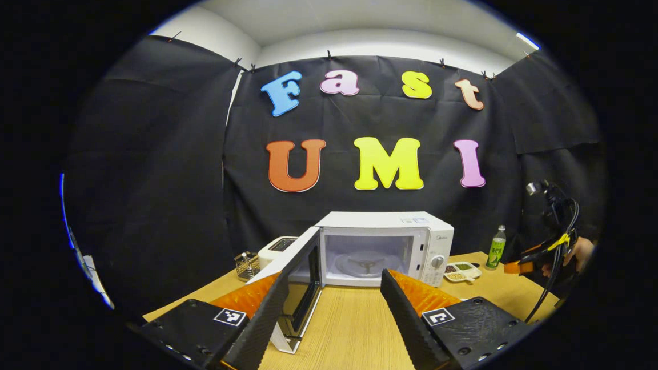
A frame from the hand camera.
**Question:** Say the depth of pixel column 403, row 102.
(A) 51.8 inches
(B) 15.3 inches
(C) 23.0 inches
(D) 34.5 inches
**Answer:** D

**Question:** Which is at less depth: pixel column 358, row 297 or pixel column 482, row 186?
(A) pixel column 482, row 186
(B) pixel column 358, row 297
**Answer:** B

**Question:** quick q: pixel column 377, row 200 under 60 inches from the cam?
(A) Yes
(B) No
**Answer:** A

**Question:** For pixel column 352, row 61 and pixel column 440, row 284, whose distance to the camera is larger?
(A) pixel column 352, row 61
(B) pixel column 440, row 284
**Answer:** A

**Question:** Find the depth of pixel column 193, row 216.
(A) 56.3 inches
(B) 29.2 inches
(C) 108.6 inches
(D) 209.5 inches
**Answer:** B

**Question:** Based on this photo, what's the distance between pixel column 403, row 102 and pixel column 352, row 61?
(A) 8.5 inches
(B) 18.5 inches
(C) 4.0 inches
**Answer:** B

